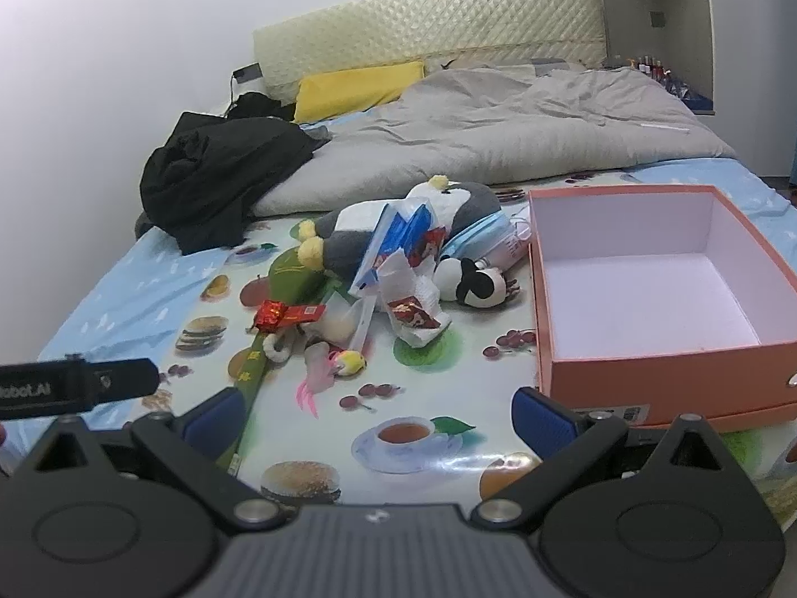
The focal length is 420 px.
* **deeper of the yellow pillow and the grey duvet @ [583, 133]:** the yellow pillow
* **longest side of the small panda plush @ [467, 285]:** 0.12 metres
